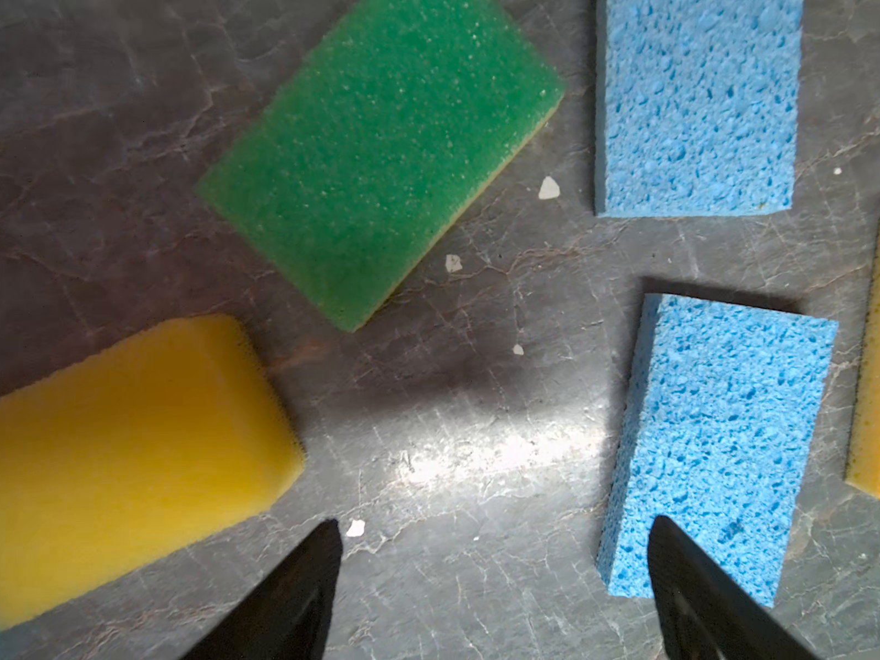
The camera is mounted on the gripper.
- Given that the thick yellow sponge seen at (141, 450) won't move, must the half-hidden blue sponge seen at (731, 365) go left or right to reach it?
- left
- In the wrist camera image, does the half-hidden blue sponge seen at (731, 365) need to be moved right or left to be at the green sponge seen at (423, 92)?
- left
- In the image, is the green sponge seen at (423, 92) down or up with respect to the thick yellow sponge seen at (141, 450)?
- up
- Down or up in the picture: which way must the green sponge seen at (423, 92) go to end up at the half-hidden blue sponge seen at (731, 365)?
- down
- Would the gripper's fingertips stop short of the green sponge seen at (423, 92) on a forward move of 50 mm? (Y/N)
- Y
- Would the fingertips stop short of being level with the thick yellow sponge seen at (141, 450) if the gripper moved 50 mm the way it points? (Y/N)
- N
